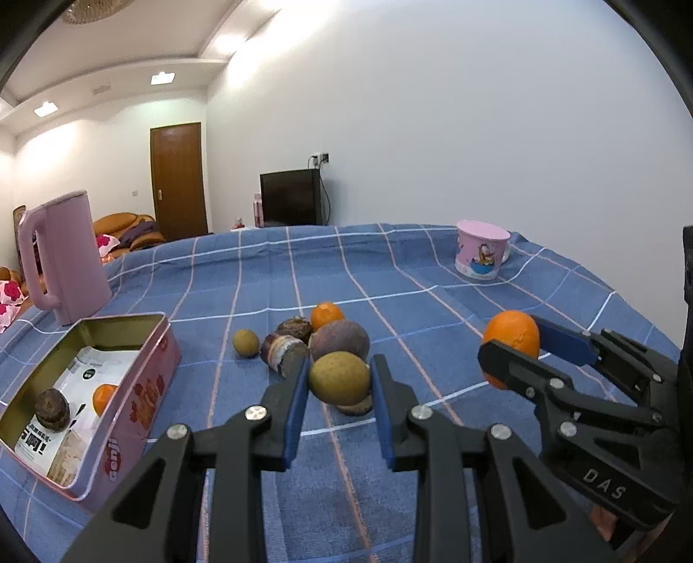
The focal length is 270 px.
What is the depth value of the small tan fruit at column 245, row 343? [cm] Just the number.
23
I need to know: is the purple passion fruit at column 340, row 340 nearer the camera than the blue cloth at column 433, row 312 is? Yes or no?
yes
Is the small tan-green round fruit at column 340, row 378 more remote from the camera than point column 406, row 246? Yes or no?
no
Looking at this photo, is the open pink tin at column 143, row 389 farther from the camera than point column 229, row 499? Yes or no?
yes
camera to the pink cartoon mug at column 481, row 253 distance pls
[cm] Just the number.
39
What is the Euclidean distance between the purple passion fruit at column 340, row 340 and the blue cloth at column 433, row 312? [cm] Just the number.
16
